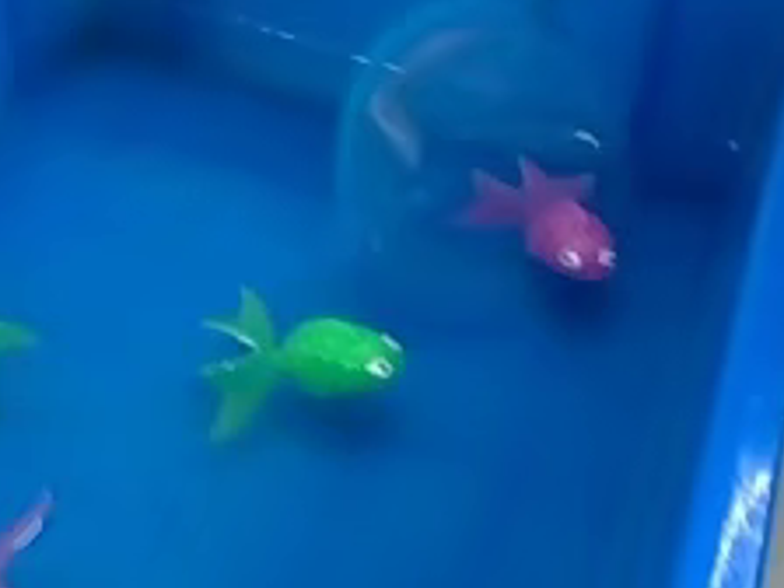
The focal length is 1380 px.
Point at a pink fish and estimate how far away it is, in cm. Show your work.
Pixel: (565, 229)
Edge pixels: (474, 194), (612, 237)
Size in pixels = √((612 − 474)² + (237 − 194)²) = 145 px
True size ≈ 3.2 cm
Depth = focal length × true size / size in pixels = 1380 × 3.2 / 145 = 30.5 cm
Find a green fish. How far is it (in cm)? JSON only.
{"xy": [330, 358], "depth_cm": 25.4}
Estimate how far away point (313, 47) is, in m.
0.314
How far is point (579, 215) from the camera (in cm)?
28.6
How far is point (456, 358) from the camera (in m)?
0.266
